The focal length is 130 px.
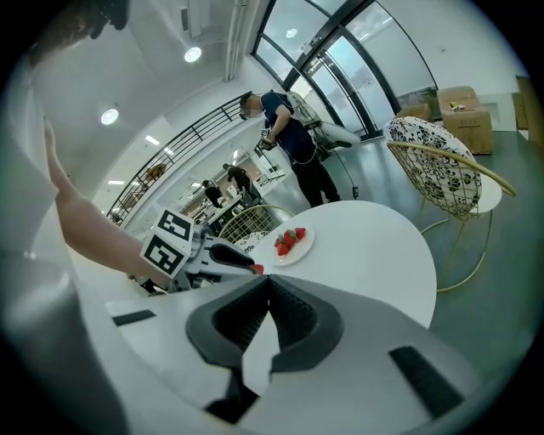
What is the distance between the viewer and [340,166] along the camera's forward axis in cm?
259.0

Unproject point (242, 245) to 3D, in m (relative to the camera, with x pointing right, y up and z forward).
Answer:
(-0.177, -0.187, 0.763)

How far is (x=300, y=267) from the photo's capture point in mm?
279

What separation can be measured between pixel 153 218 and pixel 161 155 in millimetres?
2322

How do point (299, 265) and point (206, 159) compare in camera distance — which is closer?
point (299, 265)

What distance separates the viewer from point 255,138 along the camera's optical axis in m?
4.579

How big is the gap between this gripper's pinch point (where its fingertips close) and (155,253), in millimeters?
165

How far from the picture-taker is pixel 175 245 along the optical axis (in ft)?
0.482

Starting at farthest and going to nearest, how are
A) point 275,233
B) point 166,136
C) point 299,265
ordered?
point 166,136, point 275,233, point 299,265

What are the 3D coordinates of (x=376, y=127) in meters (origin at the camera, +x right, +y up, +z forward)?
(2.525, 2.140, 2.206)

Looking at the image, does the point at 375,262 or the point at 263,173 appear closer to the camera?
the point at 375,262

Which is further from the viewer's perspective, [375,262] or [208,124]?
[208,124]

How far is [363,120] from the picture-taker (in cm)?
232.8

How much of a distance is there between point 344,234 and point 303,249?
10.7 cm

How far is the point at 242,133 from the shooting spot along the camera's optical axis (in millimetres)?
4349

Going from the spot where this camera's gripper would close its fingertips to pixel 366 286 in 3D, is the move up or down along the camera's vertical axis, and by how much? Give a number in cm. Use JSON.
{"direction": "down", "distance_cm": 5.7}

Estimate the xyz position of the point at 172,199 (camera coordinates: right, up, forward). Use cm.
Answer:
(-352.1, 58.2, 390.7)

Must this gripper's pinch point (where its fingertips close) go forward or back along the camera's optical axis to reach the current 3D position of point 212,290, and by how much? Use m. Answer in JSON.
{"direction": "back", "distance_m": 0.038}

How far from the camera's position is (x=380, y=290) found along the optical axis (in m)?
0.138

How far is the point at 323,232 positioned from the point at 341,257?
100 millimetres

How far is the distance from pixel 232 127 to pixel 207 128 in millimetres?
914

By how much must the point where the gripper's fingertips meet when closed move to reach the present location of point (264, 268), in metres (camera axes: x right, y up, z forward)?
(-0.013, -0.100, 0.251)

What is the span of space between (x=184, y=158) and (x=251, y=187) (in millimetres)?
3246

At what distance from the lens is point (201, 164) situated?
4.020 metres

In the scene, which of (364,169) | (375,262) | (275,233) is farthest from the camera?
(364,169)

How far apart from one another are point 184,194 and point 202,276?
4949 millimetres

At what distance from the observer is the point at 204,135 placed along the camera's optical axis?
12.707 feet
